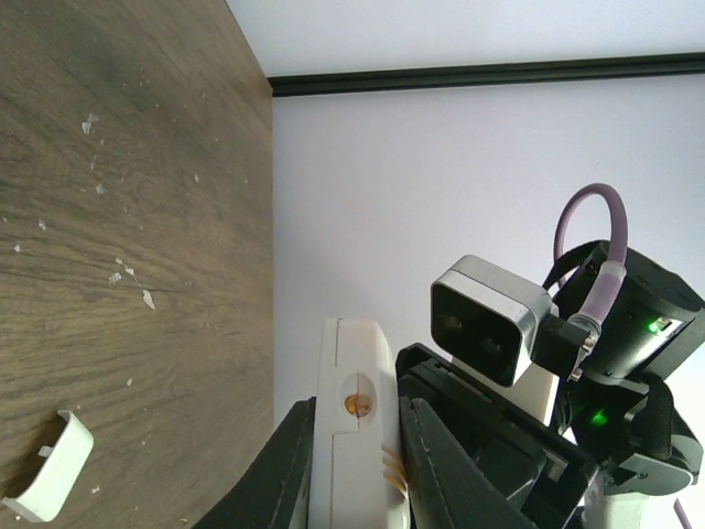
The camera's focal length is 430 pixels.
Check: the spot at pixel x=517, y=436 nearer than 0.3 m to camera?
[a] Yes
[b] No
a

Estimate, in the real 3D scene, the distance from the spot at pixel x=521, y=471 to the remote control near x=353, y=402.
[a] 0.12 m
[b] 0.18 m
a

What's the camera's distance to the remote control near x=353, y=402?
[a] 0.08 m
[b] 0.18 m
a

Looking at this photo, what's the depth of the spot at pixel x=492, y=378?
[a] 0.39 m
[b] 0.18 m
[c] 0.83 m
b

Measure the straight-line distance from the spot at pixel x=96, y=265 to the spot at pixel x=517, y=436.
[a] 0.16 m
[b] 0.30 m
b

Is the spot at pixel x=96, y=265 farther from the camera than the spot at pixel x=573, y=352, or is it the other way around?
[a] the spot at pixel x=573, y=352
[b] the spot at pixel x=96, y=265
b

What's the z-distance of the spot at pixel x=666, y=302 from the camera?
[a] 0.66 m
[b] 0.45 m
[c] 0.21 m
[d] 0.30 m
c

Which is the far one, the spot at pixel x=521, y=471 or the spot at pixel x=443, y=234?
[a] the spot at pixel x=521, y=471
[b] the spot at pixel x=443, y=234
b

